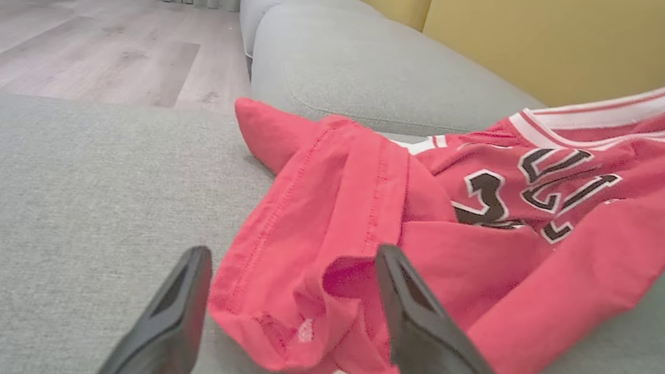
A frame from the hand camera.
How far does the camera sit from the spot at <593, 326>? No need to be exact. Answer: 20 centimeters
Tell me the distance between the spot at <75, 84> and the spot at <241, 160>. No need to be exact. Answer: 139 centimeters
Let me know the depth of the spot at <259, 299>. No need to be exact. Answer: 18 centimeters
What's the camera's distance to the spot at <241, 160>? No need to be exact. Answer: 31 centimeters
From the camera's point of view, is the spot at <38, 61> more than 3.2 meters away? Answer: no
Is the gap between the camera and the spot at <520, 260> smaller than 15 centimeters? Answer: no
